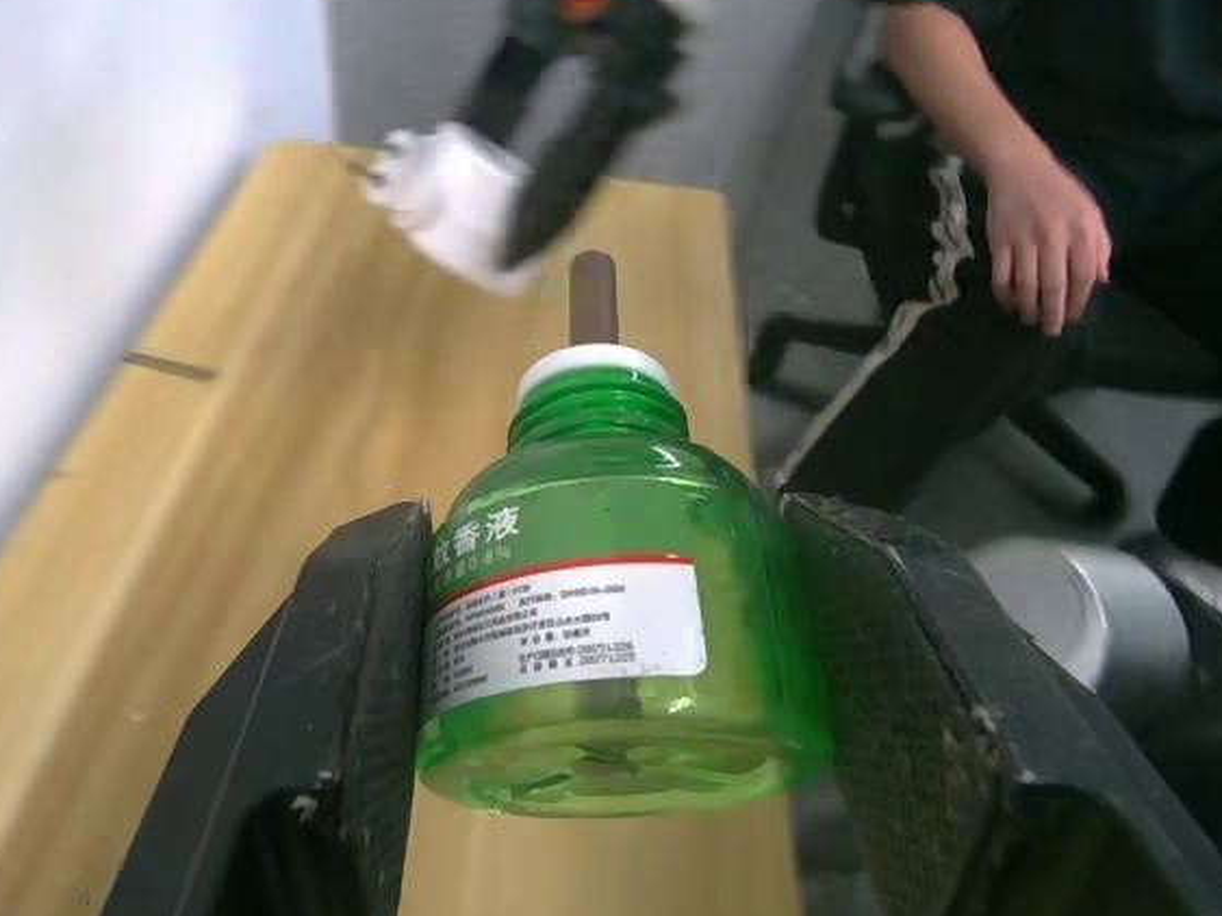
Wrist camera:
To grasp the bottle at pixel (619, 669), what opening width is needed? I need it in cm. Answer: 3.8 centimetres
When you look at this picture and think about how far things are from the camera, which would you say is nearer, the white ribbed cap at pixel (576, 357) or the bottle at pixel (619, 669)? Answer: the bottle
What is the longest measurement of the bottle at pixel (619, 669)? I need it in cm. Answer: 5.4 centimetres
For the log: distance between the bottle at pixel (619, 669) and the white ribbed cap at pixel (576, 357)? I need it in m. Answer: 0.043 metres
